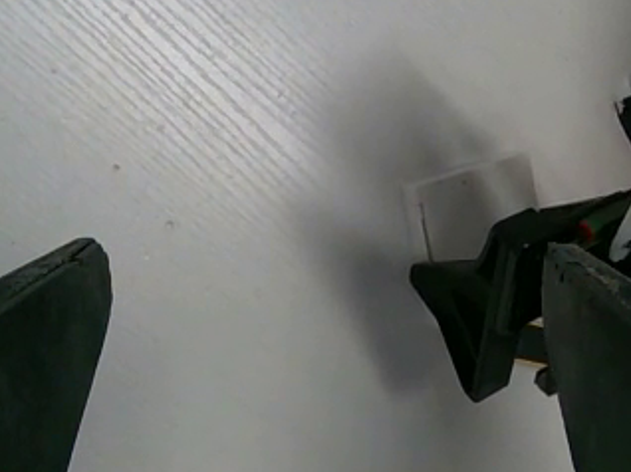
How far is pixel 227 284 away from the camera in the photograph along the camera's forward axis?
0.364 meters

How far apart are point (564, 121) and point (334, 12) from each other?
0.156 m

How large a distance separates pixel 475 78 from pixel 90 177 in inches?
8.03

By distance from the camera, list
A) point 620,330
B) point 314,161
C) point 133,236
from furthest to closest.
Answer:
point 314,161 → point 133,236 → point 620,330

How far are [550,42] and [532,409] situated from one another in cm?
21.0

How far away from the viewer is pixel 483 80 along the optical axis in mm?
410

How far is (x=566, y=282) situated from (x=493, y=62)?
0.303 m

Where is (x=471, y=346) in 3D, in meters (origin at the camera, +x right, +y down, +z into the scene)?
(0.071, 0.050, 0.358)

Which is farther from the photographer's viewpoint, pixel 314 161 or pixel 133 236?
pixel 314 161

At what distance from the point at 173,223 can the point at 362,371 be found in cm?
12.5

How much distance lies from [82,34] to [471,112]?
201mm

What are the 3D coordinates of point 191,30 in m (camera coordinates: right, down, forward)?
(-0.055, -0.091, 0.341)

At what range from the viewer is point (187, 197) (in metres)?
0.351

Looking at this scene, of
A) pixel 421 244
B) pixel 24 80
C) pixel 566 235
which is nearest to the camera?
pixel 566 235

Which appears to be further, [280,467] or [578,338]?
[280,467]

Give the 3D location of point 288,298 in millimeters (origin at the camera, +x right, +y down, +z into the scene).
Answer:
(-12, 29, 378)

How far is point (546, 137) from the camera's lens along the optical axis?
43.3 cm

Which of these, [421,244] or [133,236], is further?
[421,244]

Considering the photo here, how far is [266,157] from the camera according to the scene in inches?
14.33

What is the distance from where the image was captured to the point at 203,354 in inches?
14.32

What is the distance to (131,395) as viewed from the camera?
13.87 inches

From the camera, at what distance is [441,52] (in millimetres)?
396

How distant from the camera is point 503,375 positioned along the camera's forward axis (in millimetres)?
347
